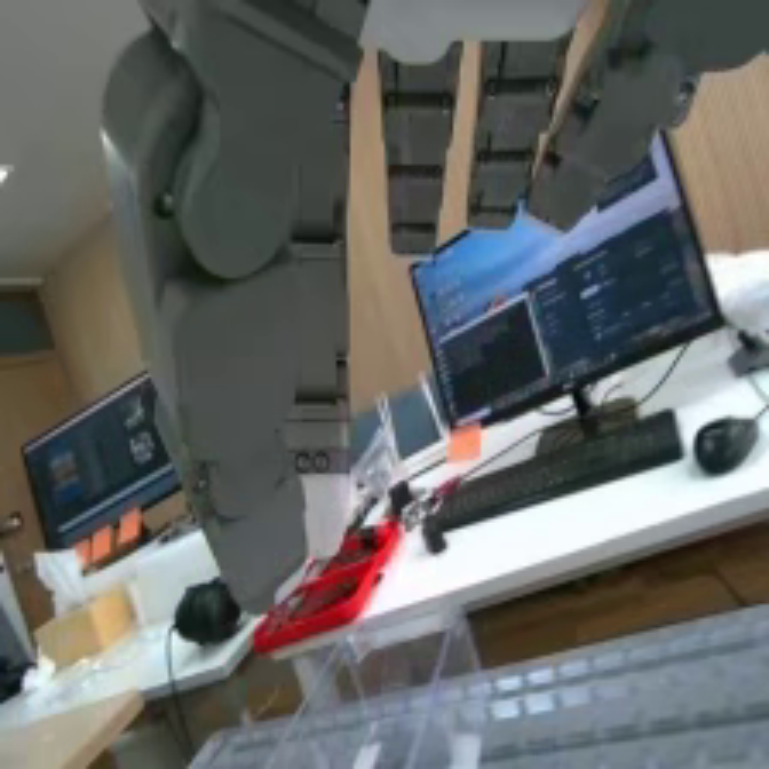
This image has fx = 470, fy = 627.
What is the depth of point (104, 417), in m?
1.827
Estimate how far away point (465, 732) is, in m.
0.319
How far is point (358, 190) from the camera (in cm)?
291.8
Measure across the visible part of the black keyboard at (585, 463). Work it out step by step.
Physical span: about 43.2 cm
Opposite edges: (440, 508), (679, 434)
Span in pixels = sqrt((679 - 440)^2 + (508 - 434)^2) = 250 px
